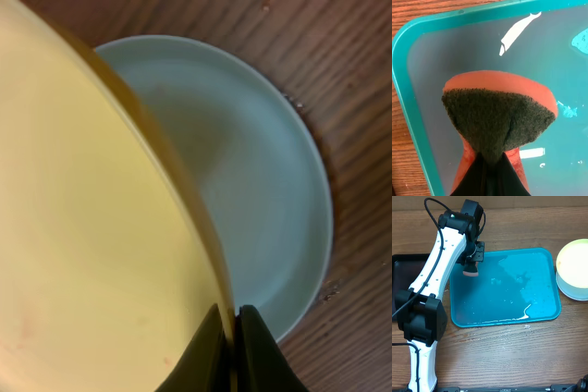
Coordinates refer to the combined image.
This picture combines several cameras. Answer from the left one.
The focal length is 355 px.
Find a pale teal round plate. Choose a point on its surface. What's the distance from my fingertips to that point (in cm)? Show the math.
Where the fingertips would meet: at (231, 324), depth: about 9.5 cm
Pale teal round plate: at (257, 186), depth: about 19.0 cm
Ahead = object depth - fingertip depth = 19.0 - 9.5 = 9.5 cm
Right of the fingertips: about 1.4 cm
Down from the fingertips: about -3.9 cm
Distance = sqrt(ahead^2 + right^2 + down^2) = sqrt(9.5^2 + 1.4^2 + (-3.9)^2) = 10.4 cm
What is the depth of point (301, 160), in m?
0.180
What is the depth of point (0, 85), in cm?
10.1
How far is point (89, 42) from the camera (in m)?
0.208
